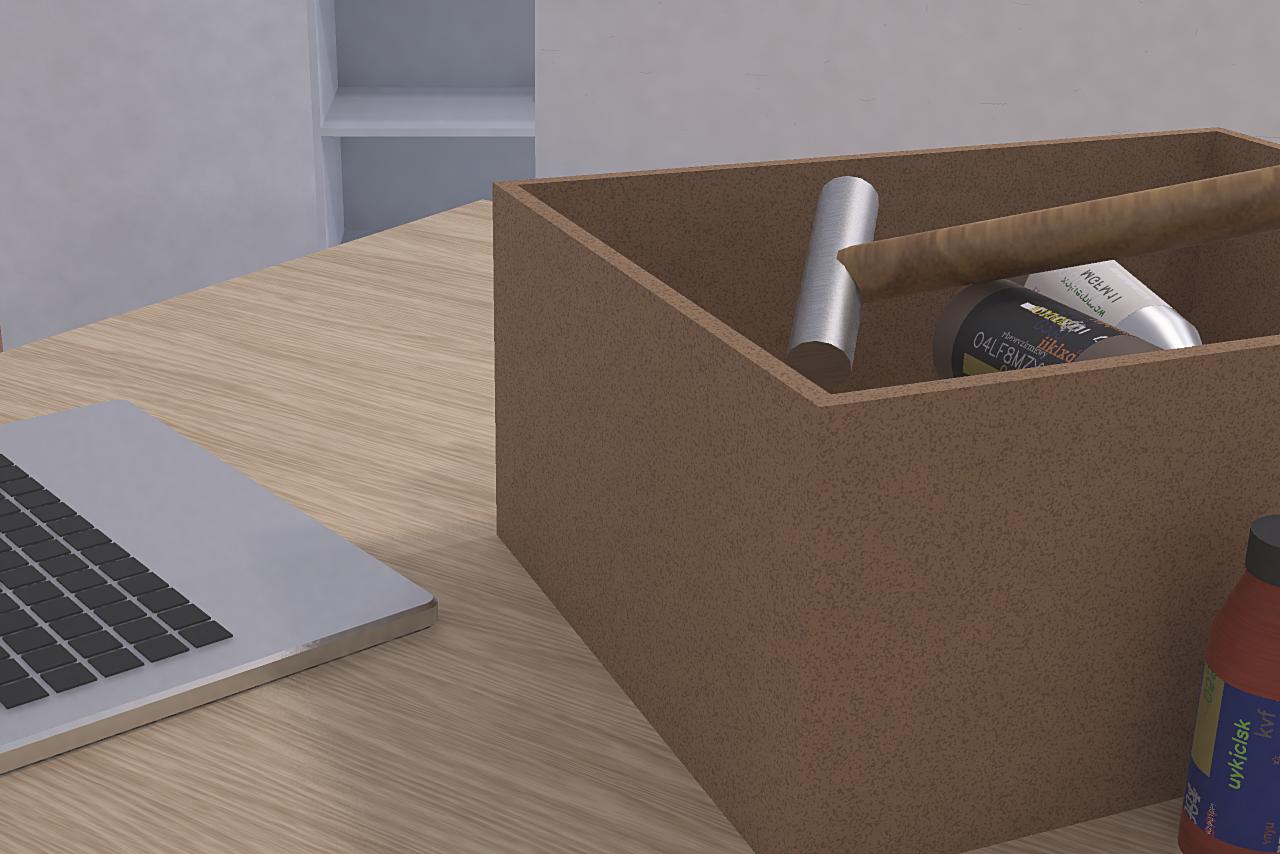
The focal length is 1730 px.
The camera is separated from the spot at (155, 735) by 25.5 inches.
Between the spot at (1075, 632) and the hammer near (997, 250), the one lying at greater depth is the hammer near (997, 250).
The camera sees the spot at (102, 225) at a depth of 118.1 inches.
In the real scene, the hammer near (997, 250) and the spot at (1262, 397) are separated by 6.1 inches, point to point.
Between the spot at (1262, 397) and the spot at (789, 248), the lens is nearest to the spot at (1262, 397).
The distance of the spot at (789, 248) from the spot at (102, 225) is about 95.1 inches.
